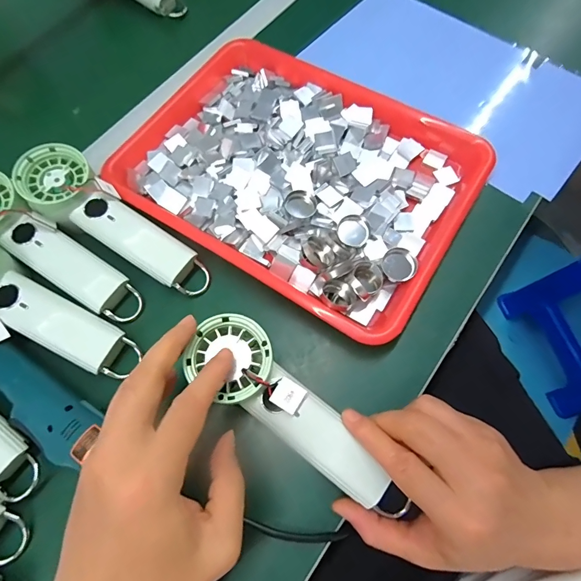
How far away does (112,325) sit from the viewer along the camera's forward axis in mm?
320

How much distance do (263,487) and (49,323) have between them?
0.220 m

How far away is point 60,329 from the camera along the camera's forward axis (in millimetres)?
304

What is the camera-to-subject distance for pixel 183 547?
0.188 m

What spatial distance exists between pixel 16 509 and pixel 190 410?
0.619ft

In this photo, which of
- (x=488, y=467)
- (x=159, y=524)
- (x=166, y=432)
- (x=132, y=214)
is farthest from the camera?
(x=132, y=214)

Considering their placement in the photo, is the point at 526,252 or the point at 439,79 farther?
the point at 526,252

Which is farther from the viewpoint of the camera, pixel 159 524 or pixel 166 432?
pixel 166 432

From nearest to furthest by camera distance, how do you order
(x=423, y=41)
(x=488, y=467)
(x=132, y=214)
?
(x=488, y=467) < (x=132, y=214) < (x=423, y=41)

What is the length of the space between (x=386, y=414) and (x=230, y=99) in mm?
375

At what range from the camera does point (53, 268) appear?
0.330m

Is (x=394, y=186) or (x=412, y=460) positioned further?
(x=394, y=186)

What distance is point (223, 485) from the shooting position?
0.224 m

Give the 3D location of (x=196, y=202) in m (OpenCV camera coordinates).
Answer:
(-0.092, -0.086, 0.361)

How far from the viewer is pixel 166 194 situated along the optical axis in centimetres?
36.6

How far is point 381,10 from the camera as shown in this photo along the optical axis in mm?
526

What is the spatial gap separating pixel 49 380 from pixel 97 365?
0.041 meters

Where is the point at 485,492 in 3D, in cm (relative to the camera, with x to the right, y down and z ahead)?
(11.6, 12.0, 22.0)

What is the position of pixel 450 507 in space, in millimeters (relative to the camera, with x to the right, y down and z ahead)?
(96, 131, 222)

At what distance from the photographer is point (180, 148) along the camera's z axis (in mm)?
389

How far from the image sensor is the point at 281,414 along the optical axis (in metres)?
0.267

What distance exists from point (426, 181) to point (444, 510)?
294mm

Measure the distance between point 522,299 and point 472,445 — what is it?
0.947 metres
